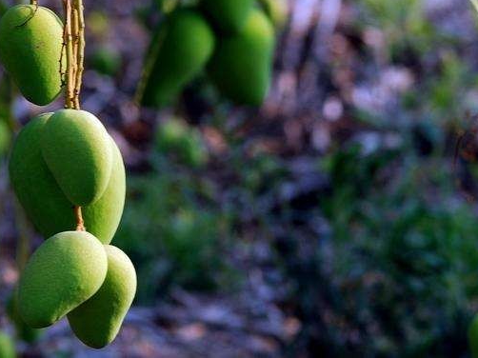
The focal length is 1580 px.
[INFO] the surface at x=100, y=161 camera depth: 117.6 centimetres
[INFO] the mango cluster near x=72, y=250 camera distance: 115.4 centimetres
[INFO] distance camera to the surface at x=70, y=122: 118.3 centimetres
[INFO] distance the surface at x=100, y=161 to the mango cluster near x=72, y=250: 7.1 centimetres
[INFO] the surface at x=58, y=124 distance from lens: 119.0 centimetres
